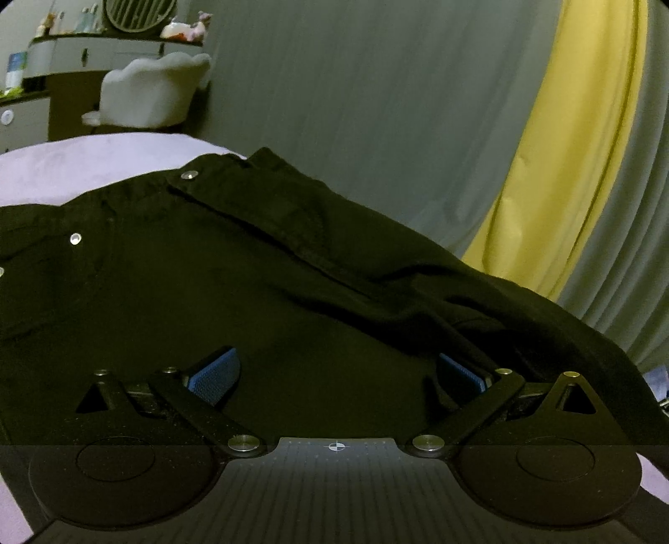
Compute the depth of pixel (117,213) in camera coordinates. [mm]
roughly 203 millimetres
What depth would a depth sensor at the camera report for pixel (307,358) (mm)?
roughly 159 millimetres
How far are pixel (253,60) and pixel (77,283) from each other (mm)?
roughly 1280 millimetres
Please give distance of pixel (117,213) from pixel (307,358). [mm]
roughly 190 millimetres
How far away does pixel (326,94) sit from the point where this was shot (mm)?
roughly 957 millimetres
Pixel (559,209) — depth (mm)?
roughly 728 millimetres
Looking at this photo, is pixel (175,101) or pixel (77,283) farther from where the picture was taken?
pixel (175,101)
